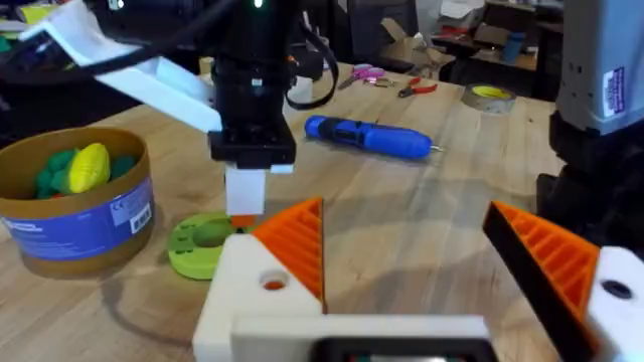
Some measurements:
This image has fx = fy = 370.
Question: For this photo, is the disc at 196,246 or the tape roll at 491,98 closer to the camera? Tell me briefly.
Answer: The disc.

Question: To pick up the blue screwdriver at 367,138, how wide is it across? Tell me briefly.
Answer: About 4.4 centimeters.

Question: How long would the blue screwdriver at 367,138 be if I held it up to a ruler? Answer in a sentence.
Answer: It comes to about 20.4 centimeters.

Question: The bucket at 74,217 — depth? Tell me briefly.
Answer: 30.8 centimeters.

